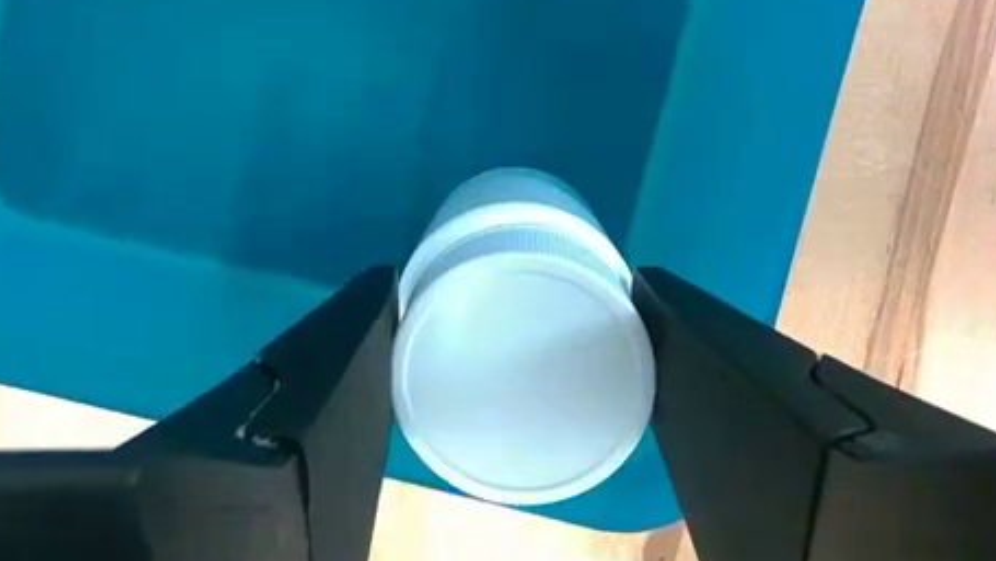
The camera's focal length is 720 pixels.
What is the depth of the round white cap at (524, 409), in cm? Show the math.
Real size ≈ 3.5 cm
Edge pixels: (524, 253), (524, 502)
Size in the image = 502 - 253 = 249 px
Distance = focal length × real size / size in the image = 720 × 3.5 / 249 = 10.1 cm
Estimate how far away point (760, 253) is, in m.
0.118
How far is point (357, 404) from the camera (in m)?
0.079
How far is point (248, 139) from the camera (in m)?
0.180
